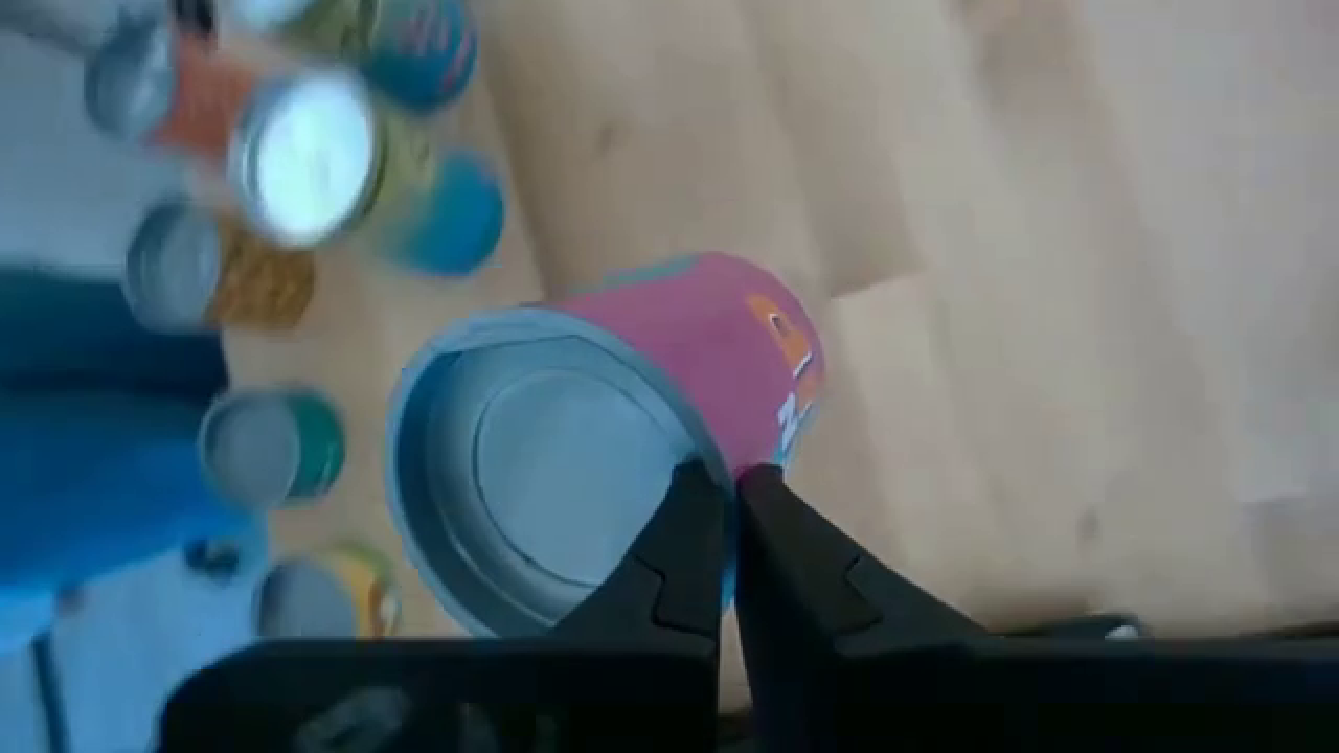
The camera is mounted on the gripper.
### First claim: the pink can seen at <565, 396> is closer to the camera than the green can seen at <273, 429>. Second claim: the green can seen at <273, 429> is closer to the camera than the pink can seen at <565, 396>. Which should be rejected, the second claim or the first claim?
The second claim.

### Would a stick that only spans the distance from the camera to the pink can seen at <565, 396> be long enough to touch the green can seen at <273, 429> from the camera?
No.

### To put a marker next to the pink can seen at <565, 396> on the side farthest from the green can seen at <273, 429>, should it go on the left or right of the pink can seen at <565, 396> in the photo?
Right.

### If the photo were cut along a vertical line running between the pink can seen at <565, 396> and the green can seen at <273, 429>, which piece would hold the pink can seen at <565, 396>, the left or right one?
Right.

